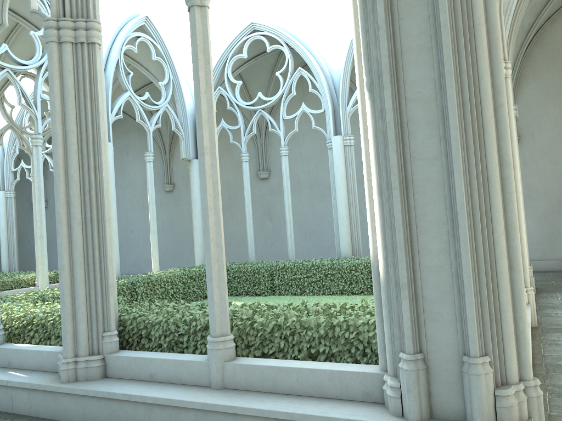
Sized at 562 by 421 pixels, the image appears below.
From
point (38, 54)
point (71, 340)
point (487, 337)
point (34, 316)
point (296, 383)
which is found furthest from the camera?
point (38, 54)

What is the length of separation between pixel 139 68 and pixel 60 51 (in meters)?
9.84

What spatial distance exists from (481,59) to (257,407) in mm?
3004

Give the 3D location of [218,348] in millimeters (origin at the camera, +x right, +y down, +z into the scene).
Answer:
(-552, 1213, 4277)

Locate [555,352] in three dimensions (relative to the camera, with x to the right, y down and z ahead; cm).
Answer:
(333, 172, 589)

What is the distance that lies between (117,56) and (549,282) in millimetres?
11949

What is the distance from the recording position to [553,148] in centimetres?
1424

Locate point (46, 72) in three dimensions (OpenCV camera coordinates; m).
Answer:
(-4.93, -2.92, 10.25)

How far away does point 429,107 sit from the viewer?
333cm

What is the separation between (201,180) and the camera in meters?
4.41

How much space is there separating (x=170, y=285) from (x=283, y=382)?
8.07 meters

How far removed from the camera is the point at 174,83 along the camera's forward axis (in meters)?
14.0

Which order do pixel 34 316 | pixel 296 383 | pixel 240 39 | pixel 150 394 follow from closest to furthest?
pixel 296 383 < pixel 150 394 < pixel 34 316 < pixel 240 39

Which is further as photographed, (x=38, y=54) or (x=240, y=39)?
(x=240, y=39)

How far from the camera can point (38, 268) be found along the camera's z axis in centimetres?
980

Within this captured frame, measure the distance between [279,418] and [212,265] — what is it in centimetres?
142

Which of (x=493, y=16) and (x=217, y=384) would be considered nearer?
(x=493, y=16)

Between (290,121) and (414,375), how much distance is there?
51.0 ft

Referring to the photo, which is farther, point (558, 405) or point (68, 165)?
point (68, 165)

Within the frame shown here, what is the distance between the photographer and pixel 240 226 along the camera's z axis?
1908cm

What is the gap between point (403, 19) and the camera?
3415 millimetres

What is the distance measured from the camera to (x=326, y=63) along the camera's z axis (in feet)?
44.4

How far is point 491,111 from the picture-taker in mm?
3283
